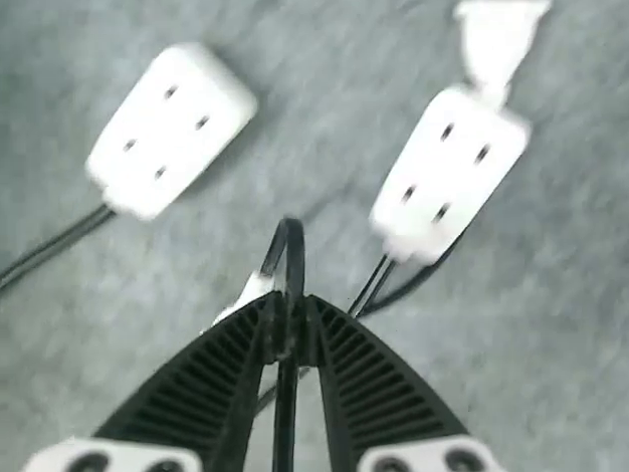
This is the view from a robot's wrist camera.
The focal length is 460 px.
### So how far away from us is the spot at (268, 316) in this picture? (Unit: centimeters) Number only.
11.6

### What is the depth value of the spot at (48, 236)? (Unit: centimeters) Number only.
17.3

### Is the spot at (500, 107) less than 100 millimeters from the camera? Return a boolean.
False

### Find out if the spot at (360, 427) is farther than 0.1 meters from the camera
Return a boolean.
False

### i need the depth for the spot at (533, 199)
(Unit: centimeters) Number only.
17.3

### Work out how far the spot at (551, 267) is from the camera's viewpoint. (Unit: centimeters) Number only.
18.6

